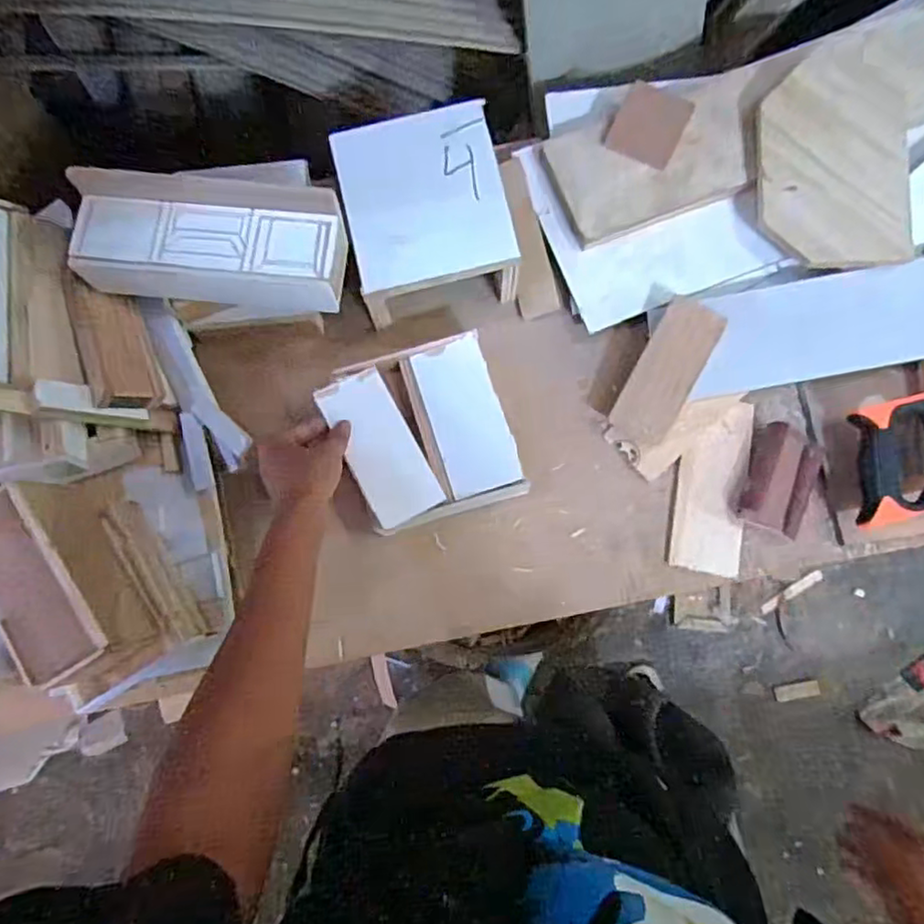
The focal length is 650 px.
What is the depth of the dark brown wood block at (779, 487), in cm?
66.2
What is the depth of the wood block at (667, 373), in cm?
66.5
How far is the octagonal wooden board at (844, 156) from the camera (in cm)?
65.4
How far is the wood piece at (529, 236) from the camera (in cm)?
70.6
